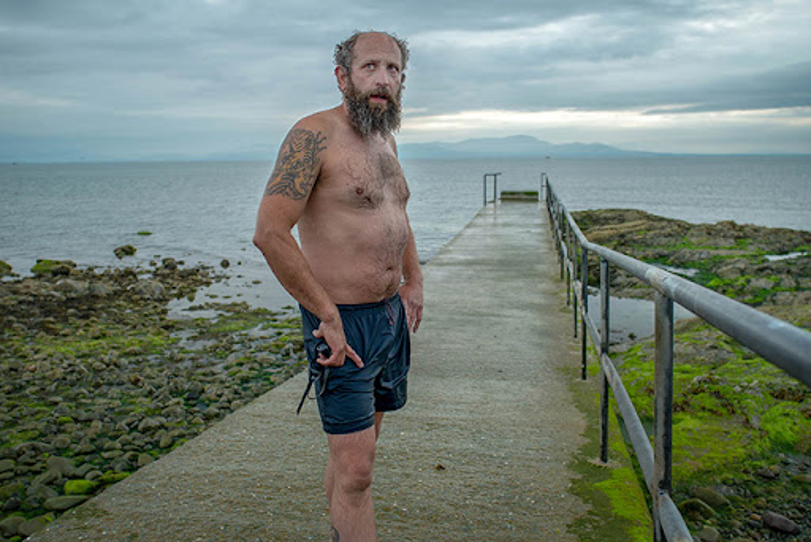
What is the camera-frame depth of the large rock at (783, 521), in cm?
344.0
